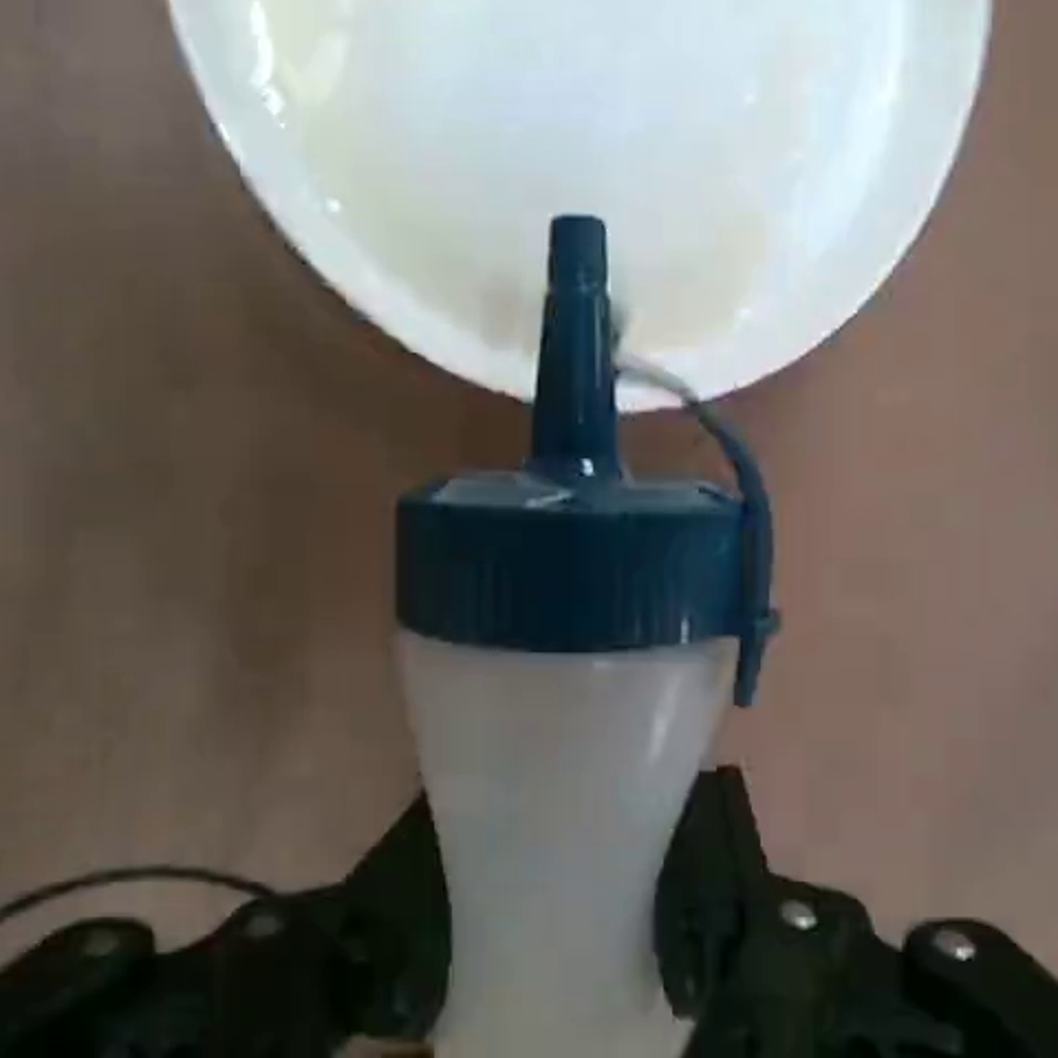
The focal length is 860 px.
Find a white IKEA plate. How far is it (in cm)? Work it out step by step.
Position in the image: (757, 144)
Edge pixels: (261, 199), (935, 199)
Size in pixels = 935 - 261 = 674 px
Real size ≈ 15.9 cm
Depth = focal length × real size / size in pixels = 860 × 15.9 / 674 = 20.3 cm
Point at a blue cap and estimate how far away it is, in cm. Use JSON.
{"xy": [556, 556], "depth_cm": 10.3}
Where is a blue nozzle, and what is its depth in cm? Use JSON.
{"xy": [576, 413], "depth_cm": 12.2}
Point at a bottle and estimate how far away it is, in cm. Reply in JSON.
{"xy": [556, 750], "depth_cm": 10.6}
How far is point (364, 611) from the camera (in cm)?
22.3
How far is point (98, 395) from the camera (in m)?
0.18
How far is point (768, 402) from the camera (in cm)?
24.8
